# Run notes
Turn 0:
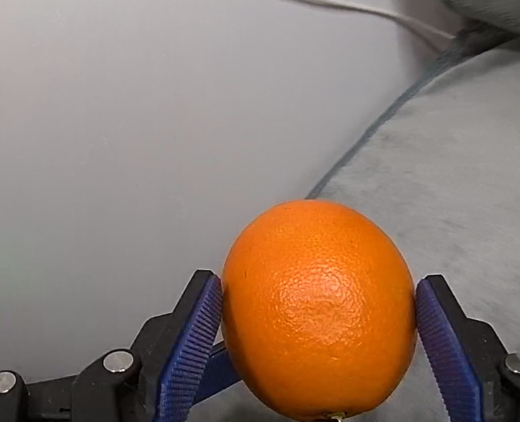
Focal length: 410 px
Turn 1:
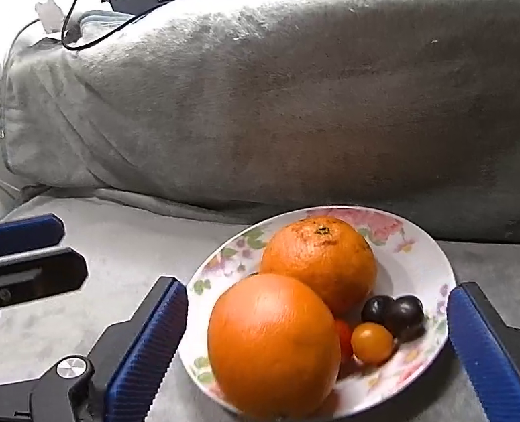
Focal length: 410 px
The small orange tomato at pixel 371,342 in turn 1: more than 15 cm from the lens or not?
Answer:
Yes
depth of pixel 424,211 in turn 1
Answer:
That's 29.4 cm.
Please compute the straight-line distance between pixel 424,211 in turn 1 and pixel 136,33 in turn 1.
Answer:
Approximately 28.9 cm.
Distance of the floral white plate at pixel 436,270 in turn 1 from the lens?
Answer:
Approximately 24.4 cm.
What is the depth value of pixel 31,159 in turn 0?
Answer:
Approximately 27.2 cm.
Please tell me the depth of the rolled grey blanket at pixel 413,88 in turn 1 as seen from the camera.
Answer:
I'd estimate 24.1 cm.
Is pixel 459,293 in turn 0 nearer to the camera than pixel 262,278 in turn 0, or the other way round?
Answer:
Pixel 262,278 in turn 0 is closer.
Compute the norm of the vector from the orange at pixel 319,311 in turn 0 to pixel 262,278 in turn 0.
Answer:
1.8 cm
